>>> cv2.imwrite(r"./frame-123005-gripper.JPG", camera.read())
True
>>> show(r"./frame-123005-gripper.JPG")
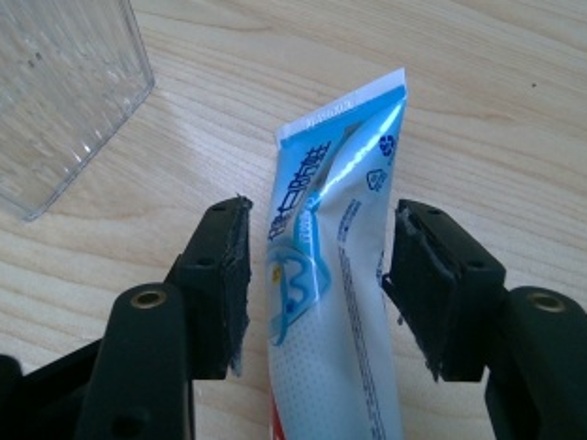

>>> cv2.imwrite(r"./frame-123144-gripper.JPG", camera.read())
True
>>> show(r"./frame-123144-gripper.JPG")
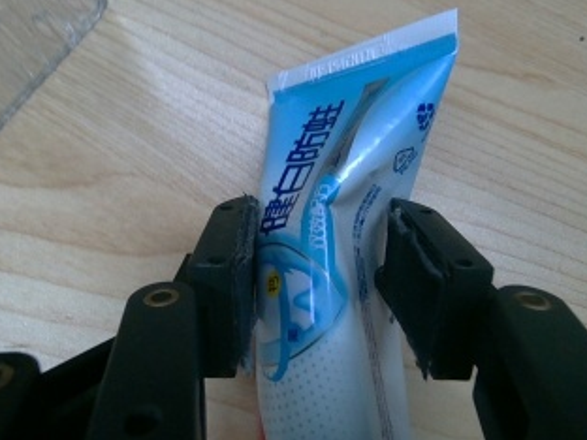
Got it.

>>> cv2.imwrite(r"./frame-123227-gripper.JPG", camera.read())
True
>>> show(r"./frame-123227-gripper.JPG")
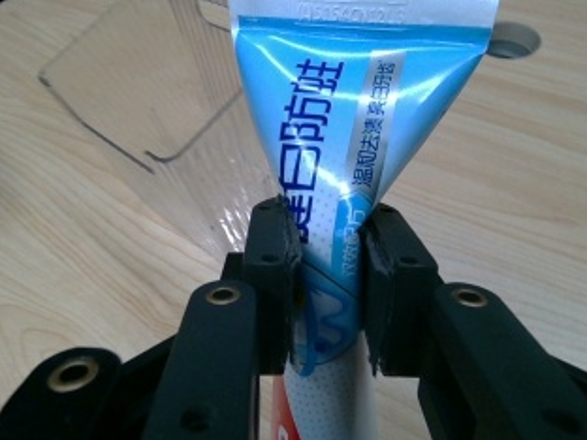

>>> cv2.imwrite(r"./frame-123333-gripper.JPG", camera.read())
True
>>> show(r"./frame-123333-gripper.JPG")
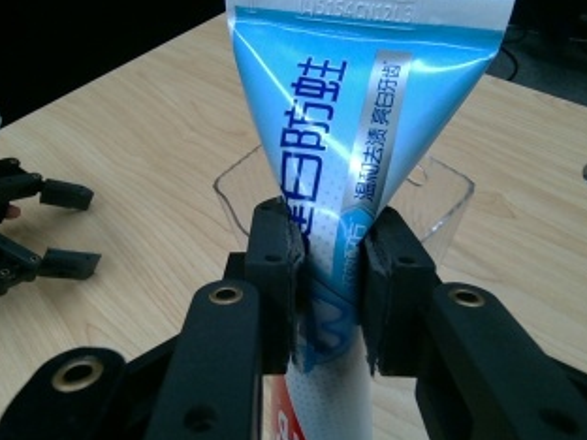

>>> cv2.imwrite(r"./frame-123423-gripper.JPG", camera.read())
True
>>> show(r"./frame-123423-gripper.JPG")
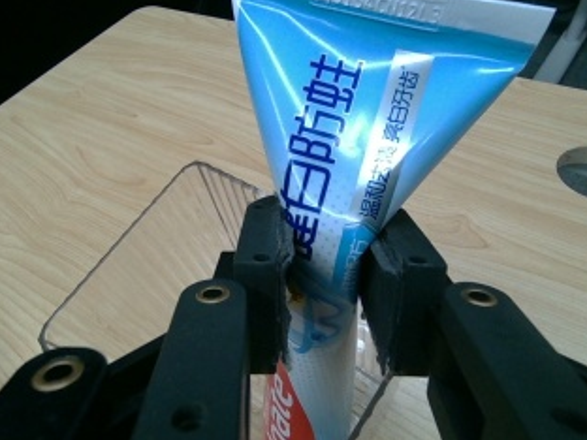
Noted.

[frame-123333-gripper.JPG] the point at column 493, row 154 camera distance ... 0.37 m
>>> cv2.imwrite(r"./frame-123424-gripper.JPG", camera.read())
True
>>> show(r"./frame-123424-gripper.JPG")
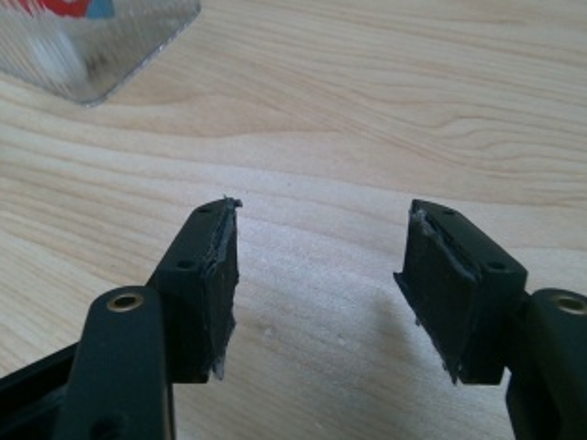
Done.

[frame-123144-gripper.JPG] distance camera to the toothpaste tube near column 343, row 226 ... 0.09 m
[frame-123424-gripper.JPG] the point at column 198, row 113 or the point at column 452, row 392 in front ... the point at column 452, row 392
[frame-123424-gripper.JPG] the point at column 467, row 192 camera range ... 0.14 m
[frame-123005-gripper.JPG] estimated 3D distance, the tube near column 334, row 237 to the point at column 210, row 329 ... 0.05 m
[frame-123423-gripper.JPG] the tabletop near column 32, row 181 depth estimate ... 0.36 m
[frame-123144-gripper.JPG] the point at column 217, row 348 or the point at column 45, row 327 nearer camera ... the point at column 217, row 348
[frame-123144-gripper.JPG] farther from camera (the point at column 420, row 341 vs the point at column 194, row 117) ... the point at column 194, row 117
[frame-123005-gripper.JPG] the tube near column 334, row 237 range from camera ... 0.12 m
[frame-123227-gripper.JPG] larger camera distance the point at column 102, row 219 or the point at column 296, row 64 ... the point at column 102, row 219
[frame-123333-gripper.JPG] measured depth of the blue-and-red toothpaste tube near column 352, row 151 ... 0.08 m
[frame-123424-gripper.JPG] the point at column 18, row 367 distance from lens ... 0.11 m
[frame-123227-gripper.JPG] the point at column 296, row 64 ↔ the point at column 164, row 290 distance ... 0.19 m
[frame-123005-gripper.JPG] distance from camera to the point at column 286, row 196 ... 0.13 m
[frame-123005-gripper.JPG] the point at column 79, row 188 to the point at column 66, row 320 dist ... 0.05 m
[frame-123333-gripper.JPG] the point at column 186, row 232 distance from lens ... 0.35 m
